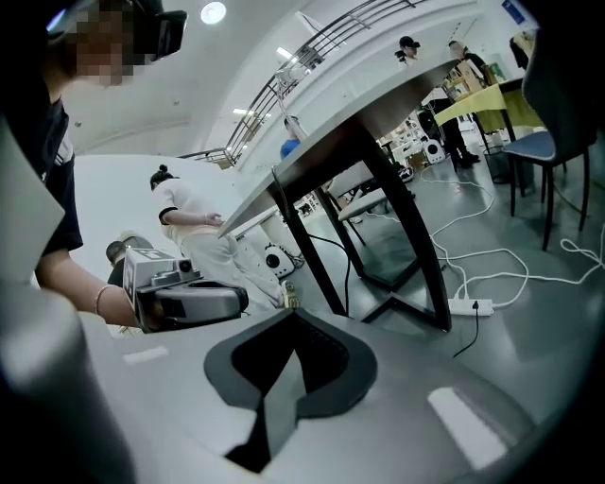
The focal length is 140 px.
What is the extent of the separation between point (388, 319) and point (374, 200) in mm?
639

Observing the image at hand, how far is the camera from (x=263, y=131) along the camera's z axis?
297.1cm

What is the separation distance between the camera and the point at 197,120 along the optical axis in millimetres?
3382

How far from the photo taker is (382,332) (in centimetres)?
6.2

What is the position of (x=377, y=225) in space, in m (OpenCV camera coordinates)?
(0.859, -0.145, 1.435)

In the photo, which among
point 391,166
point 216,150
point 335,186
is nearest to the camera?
point 391,166

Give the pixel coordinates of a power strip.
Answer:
(473,307)

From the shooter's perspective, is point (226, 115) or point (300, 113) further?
point (226, 115)

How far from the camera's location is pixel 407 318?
50.1 centimetres

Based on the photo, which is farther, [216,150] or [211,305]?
[216,150]

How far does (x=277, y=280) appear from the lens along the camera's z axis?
63.15 inches

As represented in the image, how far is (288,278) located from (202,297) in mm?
1627

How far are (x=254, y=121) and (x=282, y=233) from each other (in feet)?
11.725

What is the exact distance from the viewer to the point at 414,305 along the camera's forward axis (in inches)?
18.96

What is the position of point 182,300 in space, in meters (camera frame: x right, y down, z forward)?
(-0.106, 0.056, 0.104)

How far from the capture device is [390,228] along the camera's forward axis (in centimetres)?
123.0

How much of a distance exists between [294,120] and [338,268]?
113.7 cm

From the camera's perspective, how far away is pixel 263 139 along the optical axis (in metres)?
3.152
